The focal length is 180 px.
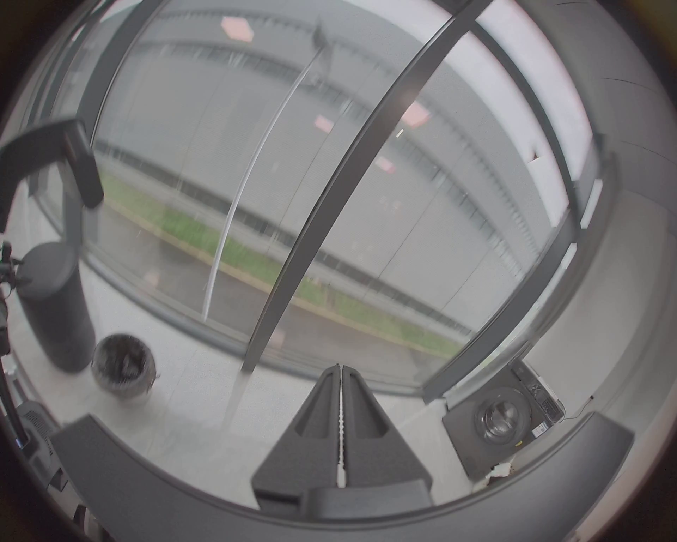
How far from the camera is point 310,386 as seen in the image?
996 mm

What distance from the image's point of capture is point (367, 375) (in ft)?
4.003
